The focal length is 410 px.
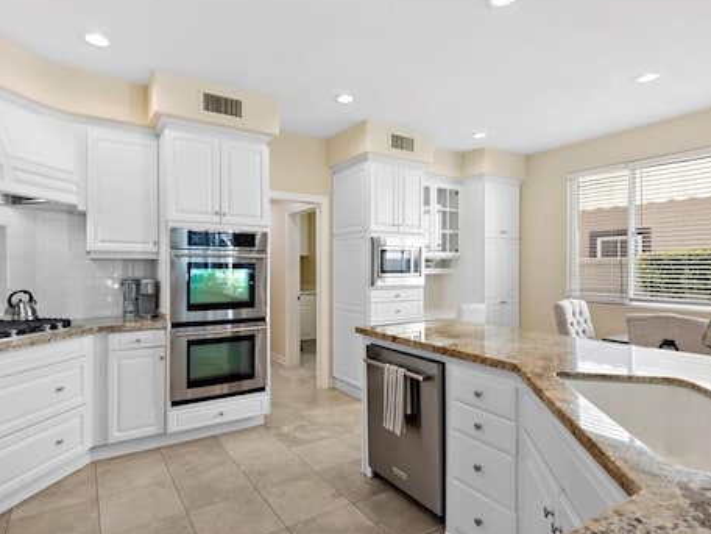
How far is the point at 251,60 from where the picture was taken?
9.48 ft

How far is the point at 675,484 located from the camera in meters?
0.80

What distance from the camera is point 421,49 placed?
113 inches

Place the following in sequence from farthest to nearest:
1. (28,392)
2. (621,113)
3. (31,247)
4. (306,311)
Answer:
(306,311)
(621,113)
(31,247)
(28,392)

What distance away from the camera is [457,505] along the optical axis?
2025mm

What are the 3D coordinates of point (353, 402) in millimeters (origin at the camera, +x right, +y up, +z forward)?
(-45, -1362, 4140)

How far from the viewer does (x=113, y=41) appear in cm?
256

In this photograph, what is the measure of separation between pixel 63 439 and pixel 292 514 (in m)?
1.54

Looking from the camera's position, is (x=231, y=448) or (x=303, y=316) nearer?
(x=231, y=448)

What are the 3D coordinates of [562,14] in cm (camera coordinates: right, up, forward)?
(119, 147, 253)

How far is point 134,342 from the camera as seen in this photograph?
2850 mm

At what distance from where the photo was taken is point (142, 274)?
133 inches

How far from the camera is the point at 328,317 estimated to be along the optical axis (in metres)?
4.60

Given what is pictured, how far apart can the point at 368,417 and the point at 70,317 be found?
7.88 ft

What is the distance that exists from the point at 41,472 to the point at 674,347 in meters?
4.33

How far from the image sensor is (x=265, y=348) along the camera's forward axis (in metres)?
3.43

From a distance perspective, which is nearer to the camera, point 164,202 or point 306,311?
point 164,202

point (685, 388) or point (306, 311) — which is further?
point (306, 311)

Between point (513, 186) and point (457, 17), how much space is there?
3431 millimetres

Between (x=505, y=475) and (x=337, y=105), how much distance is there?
3143 millimetres

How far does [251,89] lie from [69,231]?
1.84m

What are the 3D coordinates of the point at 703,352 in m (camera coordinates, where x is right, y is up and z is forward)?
(2.49, -0.62, 3.18)

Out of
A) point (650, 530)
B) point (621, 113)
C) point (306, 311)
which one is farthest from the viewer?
point (306, 311)
